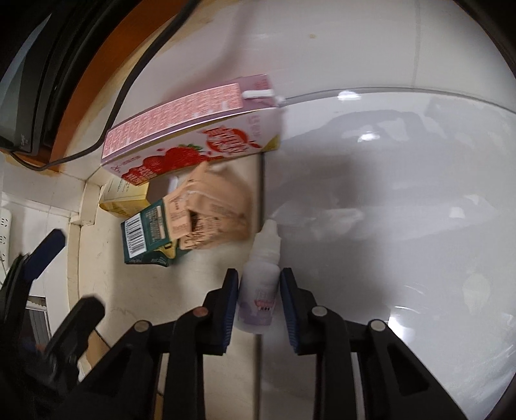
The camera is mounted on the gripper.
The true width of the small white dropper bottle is 1 inch.
